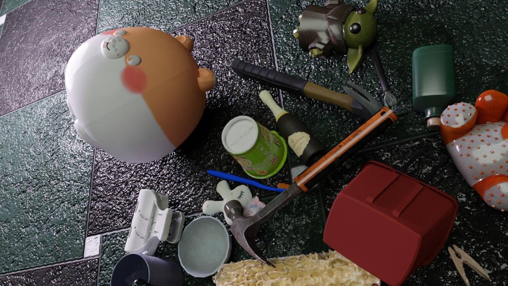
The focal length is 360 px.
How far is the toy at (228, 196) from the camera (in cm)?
67.2
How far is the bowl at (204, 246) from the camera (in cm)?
66.2
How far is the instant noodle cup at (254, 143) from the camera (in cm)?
66.0
